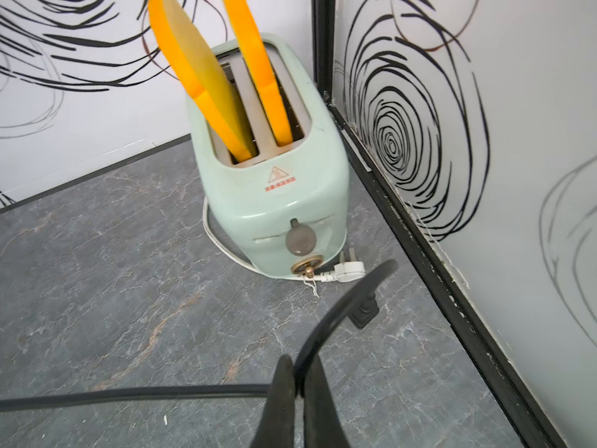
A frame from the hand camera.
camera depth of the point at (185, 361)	31 cm.
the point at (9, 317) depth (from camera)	35 cm.
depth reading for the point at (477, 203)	27 cm.
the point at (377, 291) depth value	31 cm.
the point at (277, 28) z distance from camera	41 cm.
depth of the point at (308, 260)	27 cm.
